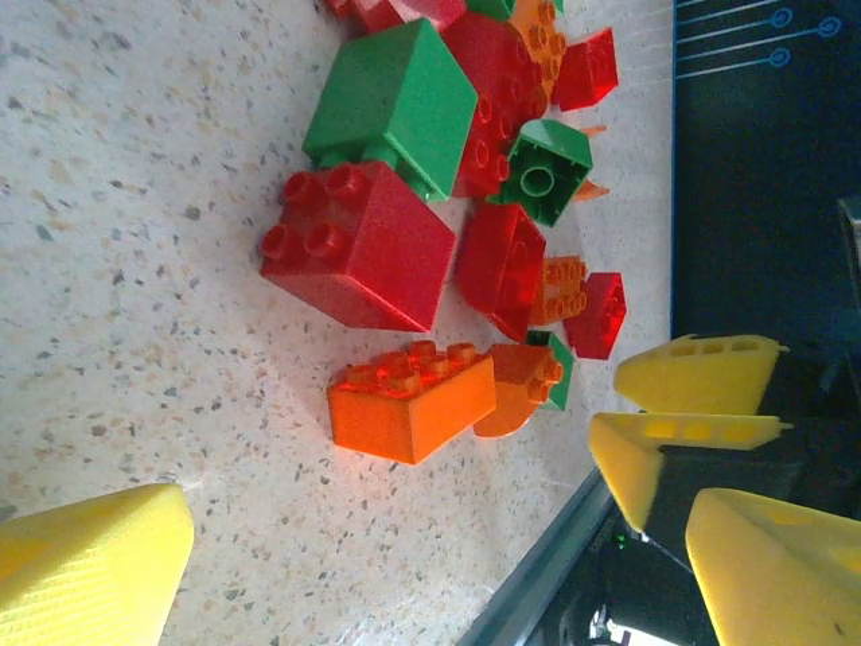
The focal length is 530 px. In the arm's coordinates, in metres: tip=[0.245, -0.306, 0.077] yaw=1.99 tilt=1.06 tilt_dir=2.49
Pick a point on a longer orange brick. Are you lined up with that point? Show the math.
Longer orange brick: at (410, 405)
Going straight down, the gripper lands at: (216, 453)
Gap right in the picture ≈ 0.038 m
Gap up in the picture ≈ 0.009 m
Picture right, in the arm's axes = (cos(yaw), sin(yaw)) = (cos(1.99), sin(1.99)) = (-0.407, 0.913)
Picture up, in the arm's axes = (-sin(yaw), cos(yaw)) = (-0.913, -0.407)
Move = gap right · picture right + gap up · picture up = 0.038 · (-0.407, 0.913) + 0.009 · (-0.913, -0.407) = (-0.024, 0.031) m
Goal = tip + move = (0.245, -0.306) + (-0.024, 0.031) = (0.221, -0.275) m
Distance to move = √((-0.024)² + 0.031²) = 0.039 m
Lined up (within 0.02 m)? 0.039 ≥ 0.02, so no
